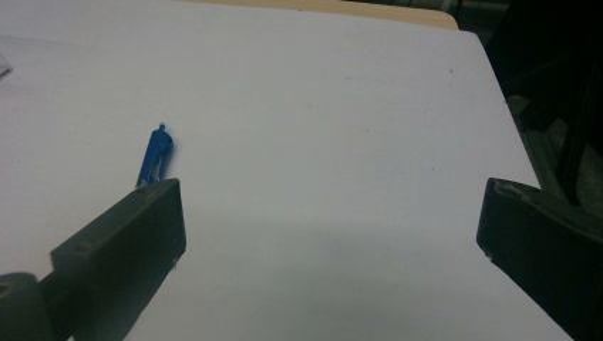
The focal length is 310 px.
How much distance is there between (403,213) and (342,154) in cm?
5.9

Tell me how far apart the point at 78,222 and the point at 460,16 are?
1960mm

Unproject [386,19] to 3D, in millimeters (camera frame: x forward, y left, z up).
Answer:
(393, -109, 193)

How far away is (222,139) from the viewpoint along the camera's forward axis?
22.5 centimetres

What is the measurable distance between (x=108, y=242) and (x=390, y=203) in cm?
16.6

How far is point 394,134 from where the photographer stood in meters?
0.236

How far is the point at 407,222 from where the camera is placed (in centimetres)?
18.9

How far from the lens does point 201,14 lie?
1.137 ft

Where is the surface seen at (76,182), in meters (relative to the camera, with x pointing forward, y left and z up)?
(0.197, 0.144, -0.008)

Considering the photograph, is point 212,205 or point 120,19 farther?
point 120,19

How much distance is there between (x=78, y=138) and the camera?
22.1 centimetres

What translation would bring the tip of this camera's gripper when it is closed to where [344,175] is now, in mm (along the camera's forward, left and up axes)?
(97, -21, 3)

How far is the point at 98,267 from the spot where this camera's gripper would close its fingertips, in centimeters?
7.3

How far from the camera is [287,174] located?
20.8cm

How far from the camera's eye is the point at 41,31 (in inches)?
12.25

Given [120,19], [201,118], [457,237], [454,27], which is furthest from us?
[454,27]

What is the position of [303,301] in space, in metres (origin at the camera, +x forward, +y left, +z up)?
(0.157, -0.001, -0.067)

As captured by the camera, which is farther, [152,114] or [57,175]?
[152,114]

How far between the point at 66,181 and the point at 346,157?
7.28 inches

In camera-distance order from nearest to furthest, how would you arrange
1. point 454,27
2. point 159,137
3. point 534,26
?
point 159,137 < point 454,27 < point 534,26

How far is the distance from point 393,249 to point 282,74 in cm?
18.1

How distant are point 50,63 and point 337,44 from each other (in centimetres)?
26.8

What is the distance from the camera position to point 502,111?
0.260 meters

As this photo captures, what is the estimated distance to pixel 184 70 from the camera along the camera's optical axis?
0.277 m

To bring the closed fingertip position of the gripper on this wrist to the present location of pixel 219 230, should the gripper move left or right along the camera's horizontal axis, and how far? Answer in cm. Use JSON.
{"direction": "left", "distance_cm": 5.6}

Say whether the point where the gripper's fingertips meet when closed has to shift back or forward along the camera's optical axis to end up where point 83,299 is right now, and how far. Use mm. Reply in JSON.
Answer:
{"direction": "back", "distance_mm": 56}
